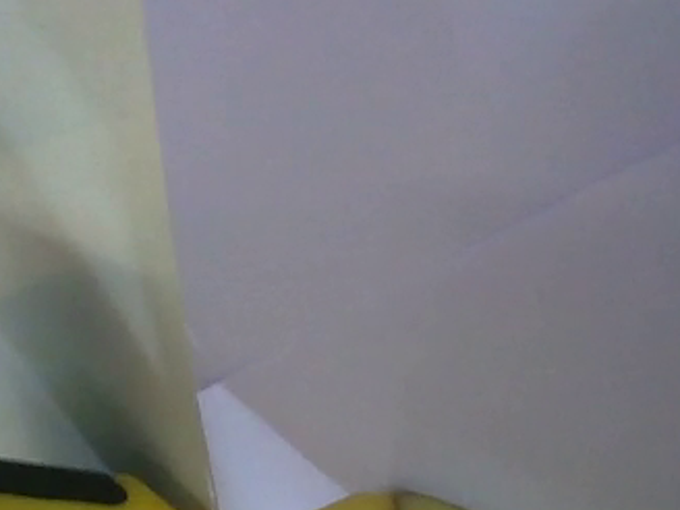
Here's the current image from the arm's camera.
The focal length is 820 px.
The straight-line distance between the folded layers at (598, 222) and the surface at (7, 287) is 13.9 centimetres.
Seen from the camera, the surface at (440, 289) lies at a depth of 7.6 centimetres.
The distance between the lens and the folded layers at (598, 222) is 6.1 centimetres.
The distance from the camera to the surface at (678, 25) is 5.1 centimetres.
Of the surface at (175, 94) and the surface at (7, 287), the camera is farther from the surface at (7, 287).
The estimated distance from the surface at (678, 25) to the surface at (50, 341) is 13.9 centimetres.
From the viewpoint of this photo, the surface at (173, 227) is 10.9 centimetres away.
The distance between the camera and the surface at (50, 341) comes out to 16.1 centimetres.
